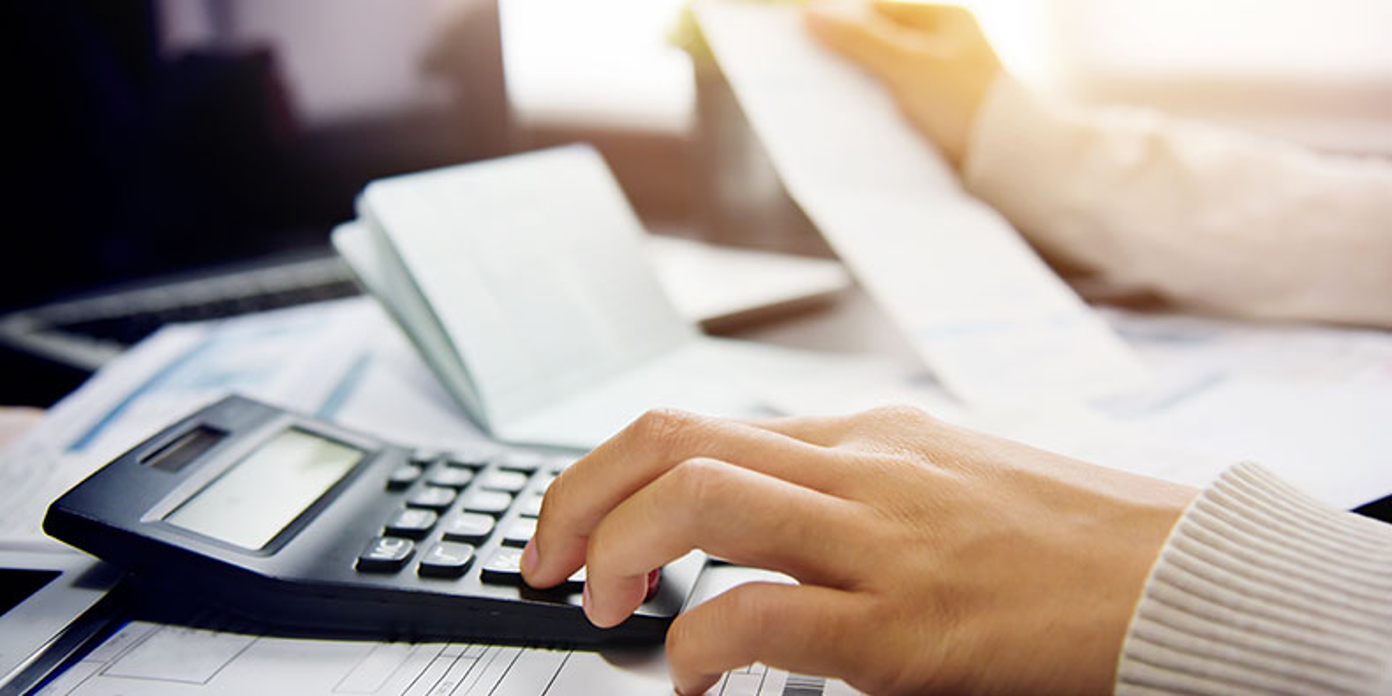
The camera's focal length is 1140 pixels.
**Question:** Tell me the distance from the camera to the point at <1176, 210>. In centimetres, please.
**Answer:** 40.7 cm

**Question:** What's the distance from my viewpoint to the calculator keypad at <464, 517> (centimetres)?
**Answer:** 24.9 cm

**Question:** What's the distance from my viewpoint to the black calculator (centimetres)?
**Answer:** 24.7 cm

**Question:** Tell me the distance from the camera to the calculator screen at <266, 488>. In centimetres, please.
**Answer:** 26.0 cm

